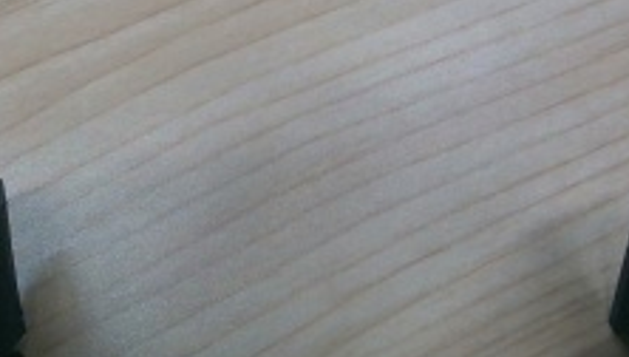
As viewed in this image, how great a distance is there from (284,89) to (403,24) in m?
0.028

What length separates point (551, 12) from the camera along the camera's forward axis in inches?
5.07

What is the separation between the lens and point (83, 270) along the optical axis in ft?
0.321

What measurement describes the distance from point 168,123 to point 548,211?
69mm

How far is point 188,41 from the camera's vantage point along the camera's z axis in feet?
0.388

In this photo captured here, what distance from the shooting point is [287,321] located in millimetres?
98

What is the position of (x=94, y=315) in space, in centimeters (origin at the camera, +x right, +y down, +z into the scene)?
(-3.5, 2.2, 9.5)

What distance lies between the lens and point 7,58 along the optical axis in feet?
0.371

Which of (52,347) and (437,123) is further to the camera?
(437,123)

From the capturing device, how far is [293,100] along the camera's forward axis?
11.5 centimetres

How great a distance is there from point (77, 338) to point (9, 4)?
0.228ft

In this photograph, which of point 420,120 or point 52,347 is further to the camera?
point 420,120

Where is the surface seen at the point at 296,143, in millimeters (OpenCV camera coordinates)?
(-4, -6, 111)

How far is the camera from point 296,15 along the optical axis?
12.3cm

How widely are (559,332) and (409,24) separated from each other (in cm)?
6.3

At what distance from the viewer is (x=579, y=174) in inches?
4.48

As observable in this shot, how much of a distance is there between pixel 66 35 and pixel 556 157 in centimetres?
9.5

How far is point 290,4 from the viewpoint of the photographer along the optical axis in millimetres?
124

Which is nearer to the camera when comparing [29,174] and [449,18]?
[29,174]

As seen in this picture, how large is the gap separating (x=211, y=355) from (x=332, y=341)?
1.9 cm

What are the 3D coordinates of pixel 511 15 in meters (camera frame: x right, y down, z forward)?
(0.039, -0.033, 0.128)
